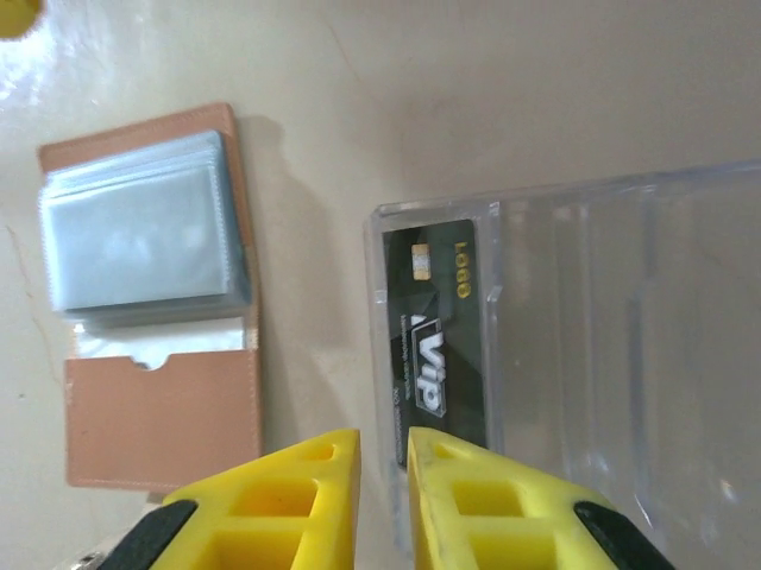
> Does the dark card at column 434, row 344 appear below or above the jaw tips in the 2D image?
Above.
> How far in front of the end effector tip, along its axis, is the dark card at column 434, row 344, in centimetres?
5.0 cm.
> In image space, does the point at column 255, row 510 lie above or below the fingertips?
Below.
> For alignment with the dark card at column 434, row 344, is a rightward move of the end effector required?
Yes.
